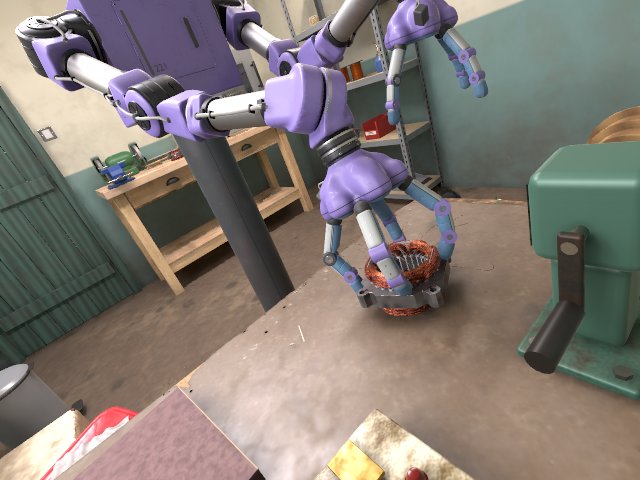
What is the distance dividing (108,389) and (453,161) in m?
2.615

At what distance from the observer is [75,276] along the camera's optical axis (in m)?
2.558

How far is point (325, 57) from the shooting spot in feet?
2.599

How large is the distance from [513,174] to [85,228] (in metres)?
3.115

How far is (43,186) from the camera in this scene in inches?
92.59

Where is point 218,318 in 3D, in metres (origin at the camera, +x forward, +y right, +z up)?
(2.034, -0.623, -0.482)

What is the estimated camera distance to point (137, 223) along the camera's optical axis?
227.9 centimetres

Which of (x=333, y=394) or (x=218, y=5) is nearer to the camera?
(x=333, y=394)

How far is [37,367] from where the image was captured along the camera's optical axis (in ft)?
7.448

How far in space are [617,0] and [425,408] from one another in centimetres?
203.0

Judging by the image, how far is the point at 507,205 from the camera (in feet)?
2.116

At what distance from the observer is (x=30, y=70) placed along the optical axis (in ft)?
7.414

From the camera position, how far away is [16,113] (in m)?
2.205

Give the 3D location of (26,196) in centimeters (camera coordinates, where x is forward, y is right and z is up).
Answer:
(230.4, -204.1, 30.3)

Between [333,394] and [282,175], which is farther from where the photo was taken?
[282,175]

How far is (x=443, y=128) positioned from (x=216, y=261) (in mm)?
2081

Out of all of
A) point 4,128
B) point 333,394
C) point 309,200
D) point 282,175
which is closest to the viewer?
point 333,394

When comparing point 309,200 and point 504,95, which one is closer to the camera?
point 504,95

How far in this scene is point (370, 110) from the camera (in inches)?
108.50

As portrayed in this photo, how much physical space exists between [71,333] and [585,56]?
372.8 cm

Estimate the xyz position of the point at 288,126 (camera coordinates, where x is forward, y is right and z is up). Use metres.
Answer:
(0.461, -0.044, 0.158)

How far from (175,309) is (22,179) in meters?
1.382

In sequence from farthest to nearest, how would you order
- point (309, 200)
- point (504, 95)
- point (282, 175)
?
point (282, 175)
point (309, 200)
point (504, 95)
